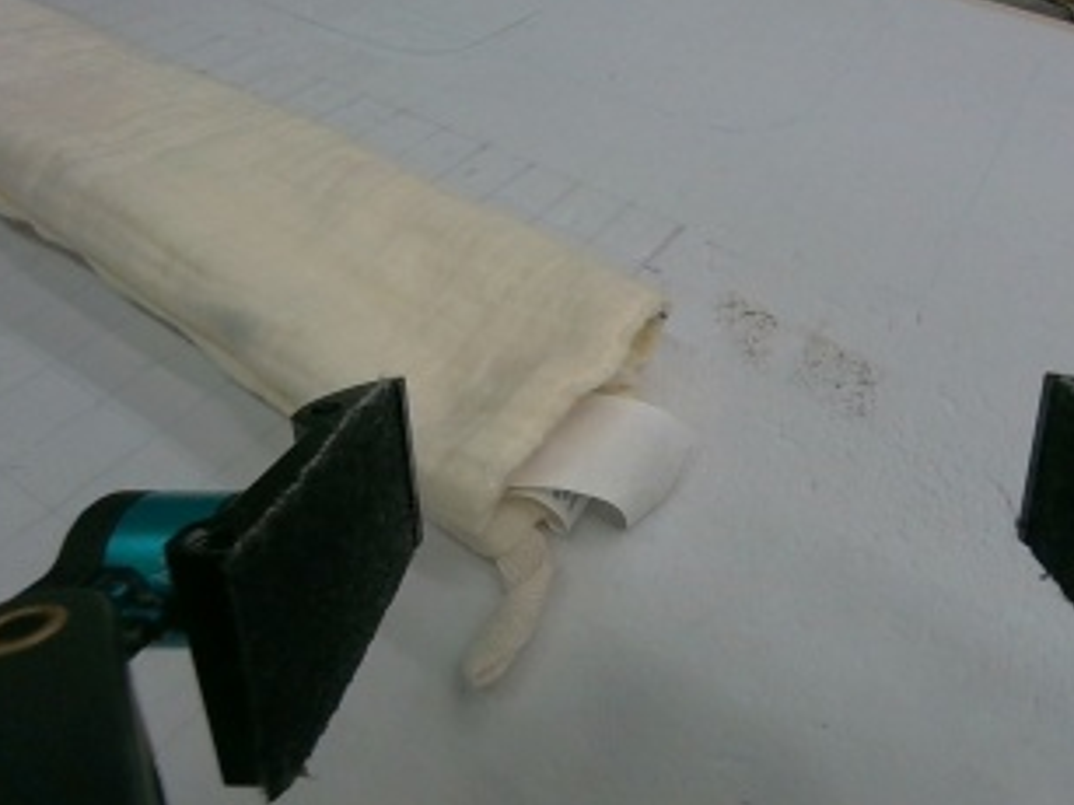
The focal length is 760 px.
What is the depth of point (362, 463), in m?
0.09
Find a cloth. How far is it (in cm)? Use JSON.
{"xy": [337, 278], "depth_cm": 18.3}
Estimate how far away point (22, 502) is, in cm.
15.8
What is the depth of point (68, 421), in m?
0.17
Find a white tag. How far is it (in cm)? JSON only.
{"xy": [606, 463], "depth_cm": 16.1}
